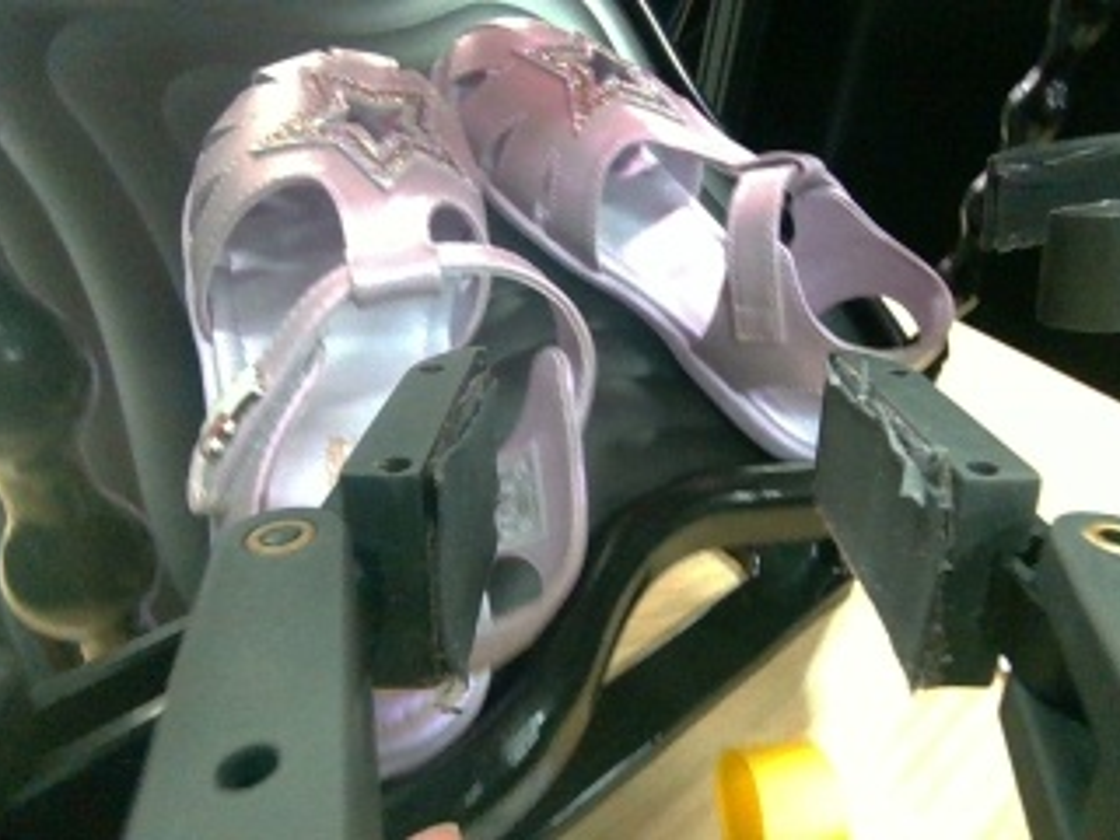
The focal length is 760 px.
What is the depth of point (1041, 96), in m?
0.208
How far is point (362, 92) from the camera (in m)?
0.164
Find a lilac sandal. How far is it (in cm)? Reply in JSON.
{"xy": [596, 148], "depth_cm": 20.9}
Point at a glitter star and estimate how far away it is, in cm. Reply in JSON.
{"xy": [600, 78], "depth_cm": 21.8}
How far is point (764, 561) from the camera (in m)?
0.325
